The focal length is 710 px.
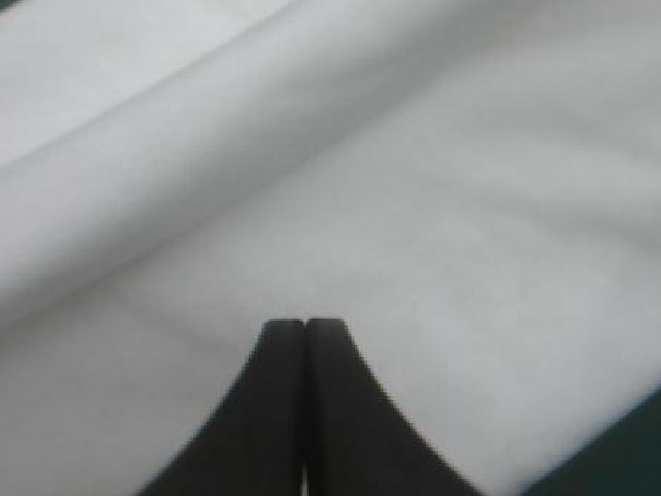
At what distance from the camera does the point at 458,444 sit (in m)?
0.172

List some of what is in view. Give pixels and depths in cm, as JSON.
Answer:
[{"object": "smooth T-shirt", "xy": [425, 160], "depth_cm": 17.3}]

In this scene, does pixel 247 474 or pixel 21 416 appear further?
pixel 21 416

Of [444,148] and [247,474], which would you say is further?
[444,148]

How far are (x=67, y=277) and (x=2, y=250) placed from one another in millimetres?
15

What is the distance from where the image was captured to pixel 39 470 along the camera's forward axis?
15.9 centimetres

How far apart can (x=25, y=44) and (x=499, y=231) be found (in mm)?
119

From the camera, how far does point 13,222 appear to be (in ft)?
0.505

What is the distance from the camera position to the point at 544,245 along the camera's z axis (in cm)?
17.6

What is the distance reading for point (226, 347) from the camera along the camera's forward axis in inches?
6.51

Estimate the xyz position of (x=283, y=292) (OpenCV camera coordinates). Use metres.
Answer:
(-0.011, 0.010, 0.167)

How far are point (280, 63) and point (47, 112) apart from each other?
5.4cm

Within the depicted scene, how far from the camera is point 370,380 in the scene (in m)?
0.097

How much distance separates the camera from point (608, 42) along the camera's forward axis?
17.9 centimetres

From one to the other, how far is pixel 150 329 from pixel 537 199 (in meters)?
0.096

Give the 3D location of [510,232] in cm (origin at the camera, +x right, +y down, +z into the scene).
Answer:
(4.3, -0.4, 17.6)

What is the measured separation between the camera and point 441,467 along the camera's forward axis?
0.078 m
